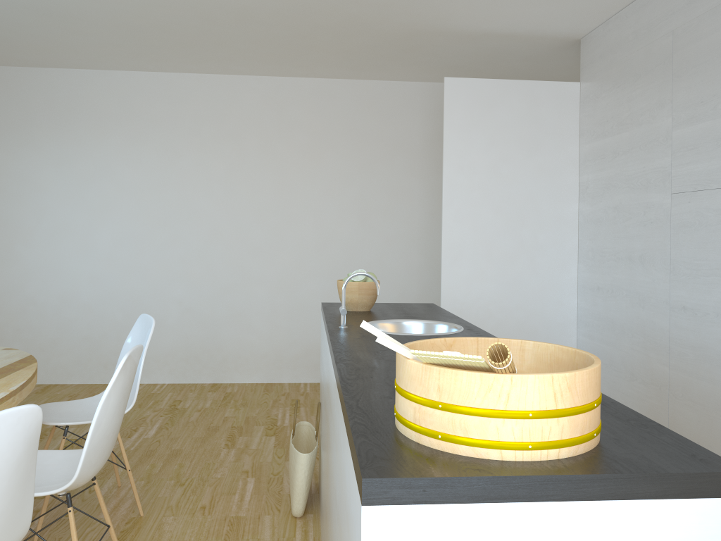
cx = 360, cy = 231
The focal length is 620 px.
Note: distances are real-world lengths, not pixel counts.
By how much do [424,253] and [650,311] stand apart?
2433 mm

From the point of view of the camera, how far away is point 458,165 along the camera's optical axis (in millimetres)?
4261

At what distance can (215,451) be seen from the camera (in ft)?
12.2

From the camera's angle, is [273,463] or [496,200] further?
[496,200]

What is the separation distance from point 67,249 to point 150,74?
65.4 inches

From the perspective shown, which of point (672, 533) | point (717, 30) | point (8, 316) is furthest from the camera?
point (8, 316)

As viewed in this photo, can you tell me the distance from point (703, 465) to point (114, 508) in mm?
2756

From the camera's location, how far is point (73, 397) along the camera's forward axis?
490 centimetres

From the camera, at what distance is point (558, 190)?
14.2 feet

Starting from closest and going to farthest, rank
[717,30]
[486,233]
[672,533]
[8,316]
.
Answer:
1. [672,533]
2. [717,30]
3. [486,233]
4. [8,316]

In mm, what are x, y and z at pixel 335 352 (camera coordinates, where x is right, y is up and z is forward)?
(-76, -368, 1891)

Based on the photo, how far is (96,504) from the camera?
9.78 feet

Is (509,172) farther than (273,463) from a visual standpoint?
Yes

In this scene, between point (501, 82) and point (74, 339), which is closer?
point (501, 82)

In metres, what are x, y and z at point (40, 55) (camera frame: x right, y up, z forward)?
(-2.55, 1.40, 4.96)

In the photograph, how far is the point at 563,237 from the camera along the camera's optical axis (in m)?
4.32

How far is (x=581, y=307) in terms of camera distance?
426cm

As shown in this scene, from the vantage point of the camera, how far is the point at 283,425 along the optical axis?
14.0ft

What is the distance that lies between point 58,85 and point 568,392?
5.44 m

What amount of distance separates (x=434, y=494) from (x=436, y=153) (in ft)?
16.0

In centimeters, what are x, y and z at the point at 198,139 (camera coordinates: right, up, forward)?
(-142, 80, 544)

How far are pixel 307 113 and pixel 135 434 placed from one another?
296cm

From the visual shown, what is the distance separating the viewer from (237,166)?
17.9 ft
